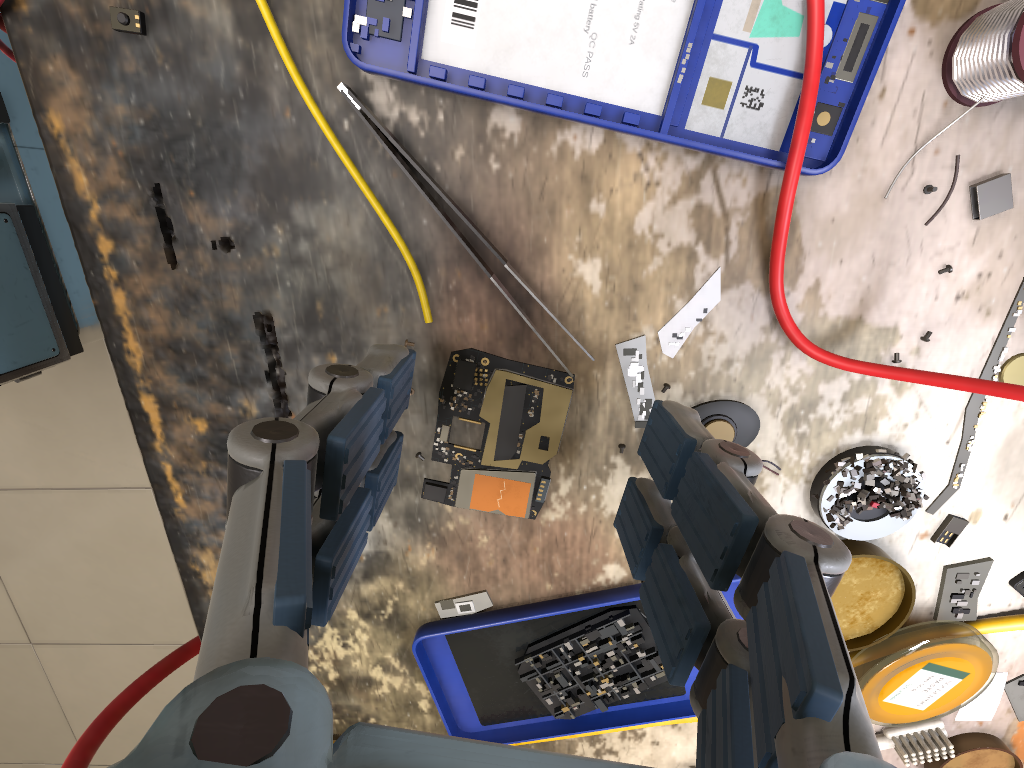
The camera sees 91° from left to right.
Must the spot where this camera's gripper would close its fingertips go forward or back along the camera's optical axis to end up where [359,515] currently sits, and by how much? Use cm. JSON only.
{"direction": "back", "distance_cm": 2.6}

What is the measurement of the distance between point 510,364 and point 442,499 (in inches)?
2.49

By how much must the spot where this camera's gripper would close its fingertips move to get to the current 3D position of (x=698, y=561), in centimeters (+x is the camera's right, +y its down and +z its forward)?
(3.9, 1.5, -3.4)

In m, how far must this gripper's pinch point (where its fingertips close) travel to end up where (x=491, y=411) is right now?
0.047

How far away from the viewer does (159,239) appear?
17.6 centimetres

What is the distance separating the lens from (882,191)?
16.2 centimetres

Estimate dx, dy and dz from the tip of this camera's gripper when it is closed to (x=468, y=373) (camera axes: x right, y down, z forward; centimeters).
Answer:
(-1.9, -2.8, 3.9)

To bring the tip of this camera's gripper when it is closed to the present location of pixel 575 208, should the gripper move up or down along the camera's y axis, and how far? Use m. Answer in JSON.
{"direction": "up", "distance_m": 0.083}

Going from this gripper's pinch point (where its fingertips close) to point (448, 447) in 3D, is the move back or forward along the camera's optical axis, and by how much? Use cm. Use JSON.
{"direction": "forward", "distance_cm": 5.1}

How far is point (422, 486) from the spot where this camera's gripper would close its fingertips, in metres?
0.073

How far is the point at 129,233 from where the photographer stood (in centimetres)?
17.6

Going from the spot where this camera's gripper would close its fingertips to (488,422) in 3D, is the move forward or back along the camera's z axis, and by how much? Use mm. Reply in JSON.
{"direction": "forward", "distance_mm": 47}

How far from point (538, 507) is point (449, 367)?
0.069 m

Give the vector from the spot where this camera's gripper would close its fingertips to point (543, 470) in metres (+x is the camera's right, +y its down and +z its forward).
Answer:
(0.010, 0.010, 0.053)

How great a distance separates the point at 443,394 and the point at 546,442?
0.044 metres

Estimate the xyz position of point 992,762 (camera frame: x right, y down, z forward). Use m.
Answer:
(0.228, 0.179, 0.239)

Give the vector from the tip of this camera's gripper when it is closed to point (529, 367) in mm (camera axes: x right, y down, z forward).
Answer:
(4, -31, 39)

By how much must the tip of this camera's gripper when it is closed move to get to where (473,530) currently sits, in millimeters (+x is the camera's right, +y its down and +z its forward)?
(-19, 37, 65)

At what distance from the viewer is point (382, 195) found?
168 mm

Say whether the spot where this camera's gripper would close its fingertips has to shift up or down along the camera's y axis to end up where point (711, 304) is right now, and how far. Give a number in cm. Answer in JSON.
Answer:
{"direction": "up", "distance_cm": 5.2}
